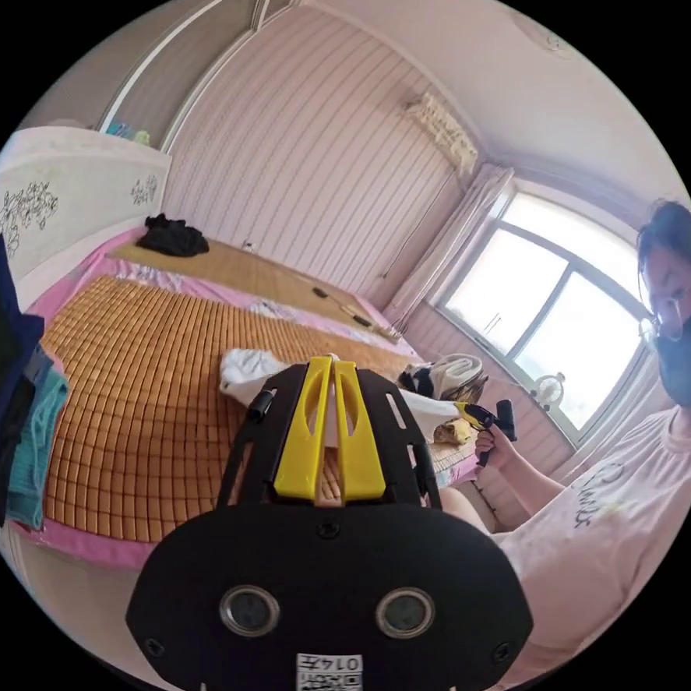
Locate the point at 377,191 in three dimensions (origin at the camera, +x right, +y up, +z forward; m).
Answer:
(0.355, 1.673, 2.040)

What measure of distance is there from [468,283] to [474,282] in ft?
0.293

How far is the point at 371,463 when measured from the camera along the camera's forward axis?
67 mm

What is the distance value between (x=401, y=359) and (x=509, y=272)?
1.881 metres

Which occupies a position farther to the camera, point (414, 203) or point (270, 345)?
point (414, 203)

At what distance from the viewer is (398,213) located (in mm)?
2292

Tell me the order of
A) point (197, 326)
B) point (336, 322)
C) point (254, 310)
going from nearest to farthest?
point (197, 326), point (254, 310), point (336, 322)

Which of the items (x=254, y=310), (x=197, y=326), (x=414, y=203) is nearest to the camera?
(x=197, y=326)

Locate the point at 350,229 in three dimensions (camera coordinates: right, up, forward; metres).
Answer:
(0.058, 1.277, 2.232)

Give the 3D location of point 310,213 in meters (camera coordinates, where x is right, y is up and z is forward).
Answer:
(-0.341, 1.323, 1.966)

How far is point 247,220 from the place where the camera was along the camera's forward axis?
176.3cm

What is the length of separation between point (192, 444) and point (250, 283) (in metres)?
1.161

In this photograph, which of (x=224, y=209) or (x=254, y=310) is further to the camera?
(x=224, y=209)

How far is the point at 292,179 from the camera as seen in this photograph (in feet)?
5.511

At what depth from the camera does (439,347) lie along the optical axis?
246.6 cm

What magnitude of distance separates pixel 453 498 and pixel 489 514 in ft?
5.519

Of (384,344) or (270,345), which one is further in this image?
(384,344)

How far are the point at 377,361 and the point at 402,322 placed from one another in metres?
1.591

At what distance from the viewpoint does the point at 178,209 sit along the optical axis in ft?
4.571

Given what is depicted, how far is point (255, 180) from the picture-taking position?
5.083 ft

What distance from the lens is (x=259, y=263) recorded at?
1769 mm

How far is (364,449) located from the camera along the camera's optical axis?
2.81 inches

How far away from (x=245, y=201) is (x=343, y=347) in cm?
165.3
